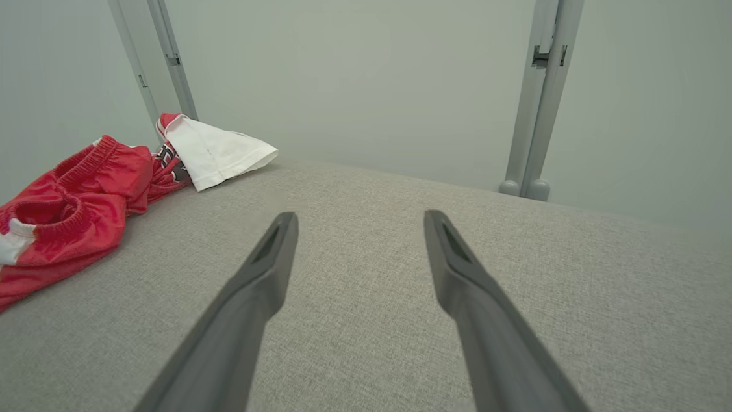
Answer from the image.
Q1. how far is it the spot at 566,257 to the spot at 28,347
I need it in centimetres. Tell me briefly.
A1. approx 44.6 cm

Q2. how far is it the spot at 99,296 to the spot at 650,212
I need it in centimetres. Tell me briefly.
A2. approx 82.8 cm

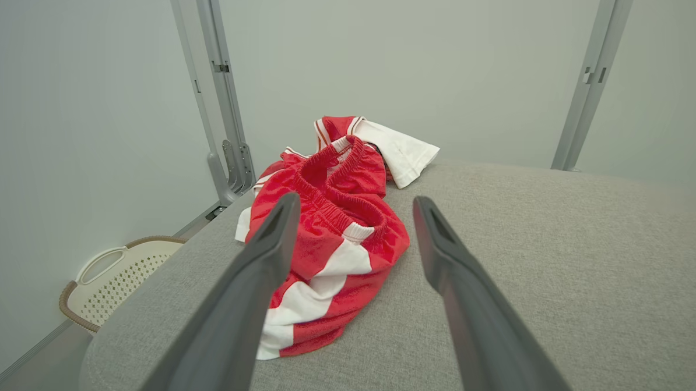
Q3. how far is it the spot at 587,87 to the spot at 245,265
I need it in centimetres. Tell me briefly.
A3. approx 84.6 cm

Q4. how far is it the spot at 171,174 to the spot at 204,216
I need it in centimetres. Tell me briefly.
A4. approx 18.4 cm

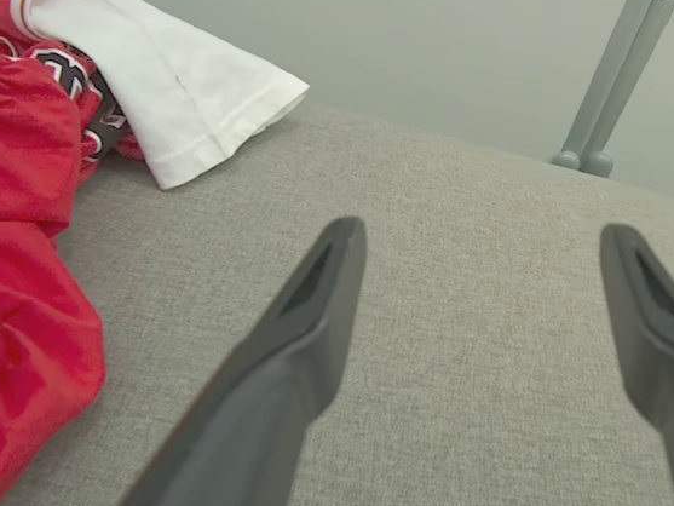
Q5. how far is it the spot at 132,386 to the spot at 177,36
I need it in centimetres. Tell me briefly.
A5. approx 18.9 cm

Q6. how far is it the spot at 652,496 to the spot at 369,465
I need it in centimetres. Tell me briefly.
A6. approx 11.5 cm

